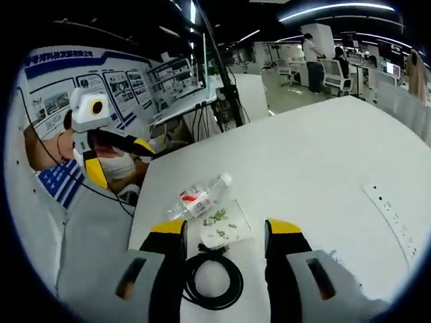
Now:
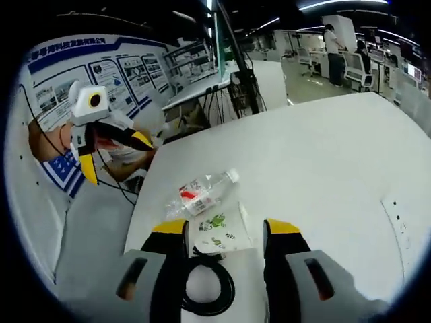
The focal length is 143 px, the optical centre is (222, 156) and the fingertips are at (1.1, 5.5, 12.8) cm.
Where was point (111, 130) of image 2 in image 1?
[112, 138]
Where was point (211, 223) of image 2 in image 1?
[214, 218]
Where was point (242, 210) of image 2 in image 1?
[239, 204]
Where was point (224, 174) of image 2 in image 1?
[218, 178]
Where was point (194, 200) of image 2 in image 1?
[195, 203]
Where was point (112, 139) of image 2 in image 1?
[113, 147]
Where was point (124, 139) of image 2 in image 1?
[125, 146]
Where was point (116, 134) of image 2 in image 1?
[117, 141]
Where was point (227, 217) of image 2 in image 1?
[227, 212]
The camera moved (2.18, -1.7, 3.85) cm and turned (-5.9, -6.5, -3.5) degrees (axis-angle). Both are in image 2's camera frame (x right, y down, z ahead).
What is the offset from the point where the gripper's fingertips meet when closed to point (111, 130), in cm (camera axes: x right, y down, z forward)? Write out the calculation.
Match in image 1: (112, 138)
Lens distortion: too large to triangulate
Depth by eye ≈ 20.1 cm
Right of the camera ≈ -20.7 cm
Down from the camera ≈ -4.7 cm
Offset = (right, down, depth) − fingertips = (-20.7, -4.7, 20.1) − (1.1, 5.5, 12.8) = (-21.8, -10.2, 7.3) cm
Between the fingers? no
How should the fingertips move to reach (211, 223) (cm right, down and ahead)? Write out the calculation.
Match in image 1: (214, 218)
Lens distortion: small
With the camera's turn undone = (214, 218) rotated by (5.9, 6.5, 3.5) degrees = (227, 201)
Parallax in y = 201 − 223 = -22 px
Pixels from centre = 201 − 156 = 45 px
Depth = (focal length × move down − pixels from centre × move ahead) / parallax = (143 × (-1.7) − 45 × 3.85) / (-22) = (-243.1 − 173.25) / (-22) = -416.35 / (-22) = 18.9 cm
Right of the camera ≈ -1.6 cm
Down from the camera ≈ 9.8 cm
Offset = (right, down, depth) − fingertips = (-1.6, 9.8, 18.9) − (1.1, 5.5, 12.8) = (-2.7, 4.3, 6.1) cm
Between the fingers? no
